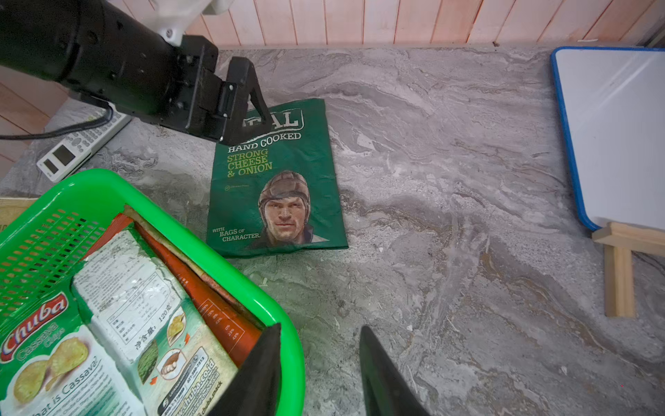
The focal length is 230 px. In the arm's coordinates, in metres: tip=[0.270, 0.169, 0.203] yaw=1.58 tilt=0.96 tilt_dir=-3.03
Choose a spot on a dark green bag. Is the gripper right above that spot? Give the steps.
Dark green bag: pixel (275, 210)
Spot straight below the gripper: (346, 337)
Error right in the picture: about -0.090 m
Error up in the picture: about 0.145 m
Picture right, in the arm's axes = (cos(yaw), sin(yaw)) = (cos(1.58), sin(1.58)) = (-0.009, 1.000)
Picture up, in the arm's axes = (-sin(yaw), cos(yaw)) = (-1.000, -0.009)
Move = error right * picture right + error up * picture up = -0.090 * (-0.009, 1.000) + 0.145 * (-1.000, -0.009) = (-0.144, -0.091) m
Target = tip + move = (0.270, 0.169) + (-0.144, -0.091) = (0.126, 0.078) m
Distance to move = sqrt((-0.144)^2 + (-0.091)^2) = 0.170 m
Lined up (within 0.02 m)? 0.170 >= 0.02, so no
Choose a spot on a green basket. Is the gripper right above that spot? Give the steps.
Green basket: pixel (49, 237)
Spot straight below the gripper: (346, 337)
Error right in the picture: about -0.363 m
Error up in the picture: about 0.100 m
Picture right, in the arm's axes = (cos(yaw), sin(yaw)) = (cos(1.58), sin(1.58)) = (-0.009, 1.000)
Picture up, in the arm's axes = (-sin(yaw), cos(yaw)) = (-1.000, -0.009)
Move = error right * picture right + error up * picture up = -0.363 * (-0.009, 1.000) + 0.100 * (-1.000, -0.009) = (-0.097, -0.364) m
Target = tip + move = (0.270, 0.169) + (-0.097, -0.364) = (0.173, -0.195) m
Distance to move = sqrt((-0.097)^2 + (-0.364)^2) = 0.377 m
Lined up (within 0.02 m)? 0.377 >= 0.02, so no
